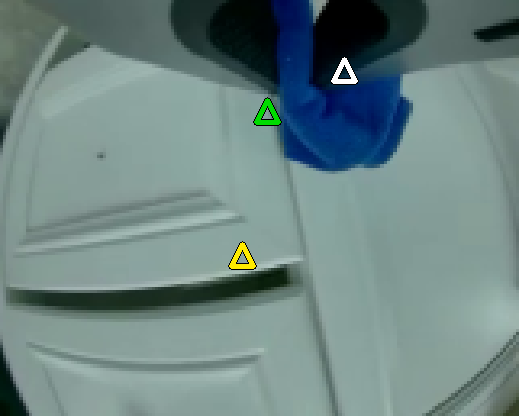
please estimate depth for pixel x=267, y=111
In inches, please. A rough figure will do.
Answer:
Approx. 5 in
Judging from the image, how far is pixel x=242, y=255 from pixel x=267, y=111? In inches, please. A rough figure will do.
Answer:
Approx. 4 in
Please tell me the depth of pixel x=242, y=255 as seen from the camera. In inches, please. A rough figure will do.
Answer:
Approx. 5 in
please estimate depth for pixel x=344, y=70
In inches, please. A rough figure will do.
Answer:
Approx. 2 in
